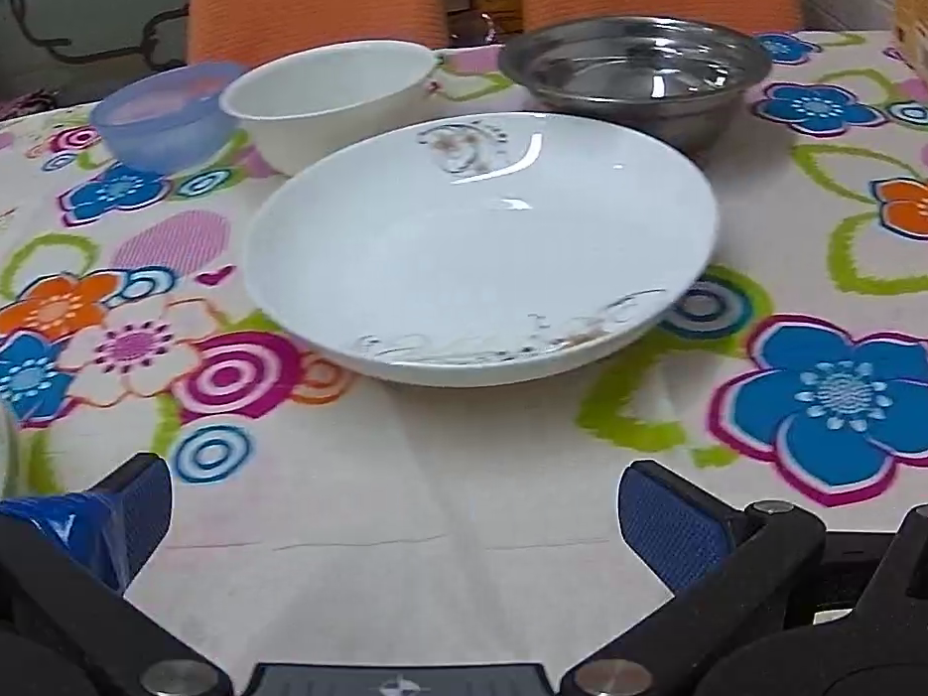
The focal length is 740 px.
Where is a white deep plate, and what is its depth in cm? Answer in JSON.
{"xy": [483, 251], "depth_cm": 30.1}
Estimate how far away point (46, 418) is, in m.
0.254
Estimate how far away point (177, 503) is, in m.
0.213
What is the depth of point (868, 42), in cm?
45.7
